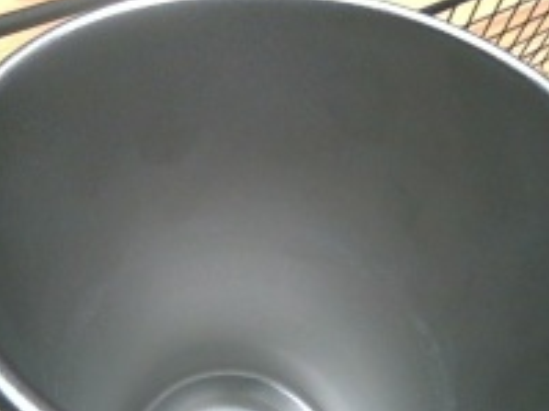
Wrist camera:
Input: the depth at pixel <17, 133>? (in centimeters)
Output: 7.7 cm
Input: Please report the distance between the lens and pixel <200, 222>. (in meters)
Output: 0.121 m
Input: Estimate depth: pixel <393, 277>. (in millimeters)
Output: 114 mm
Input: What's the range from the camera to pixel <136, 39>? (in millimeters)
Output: 87 mm
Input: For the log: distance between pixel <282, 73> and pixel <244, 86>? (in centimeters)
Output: 0.7 cm
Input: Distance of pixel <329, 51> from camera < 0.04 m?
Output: no
